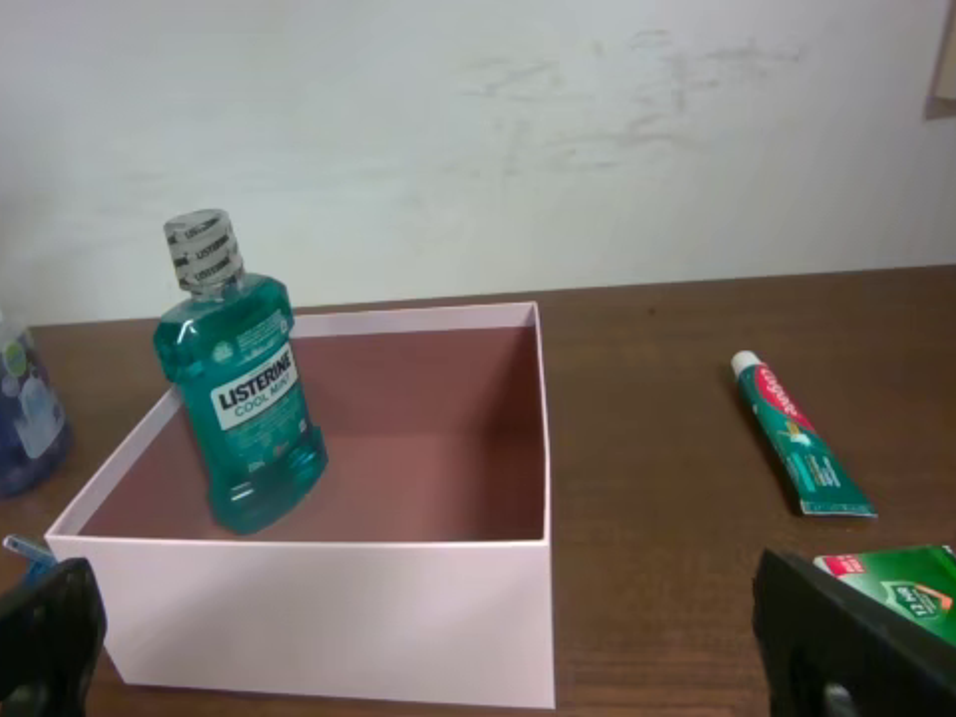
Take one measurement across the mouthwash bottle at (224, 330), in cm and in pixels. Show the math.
Physical size ≈ 17.4 cm
Edge pixels: (186, 216), (285, 513)
Size in the image = sqrt((285 - 186)^2 + (513 - 216)^2) = 313 px
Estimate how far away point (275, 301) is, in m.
0.340
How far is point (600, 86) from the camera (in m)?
0.526
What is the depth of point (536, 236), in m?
0.597
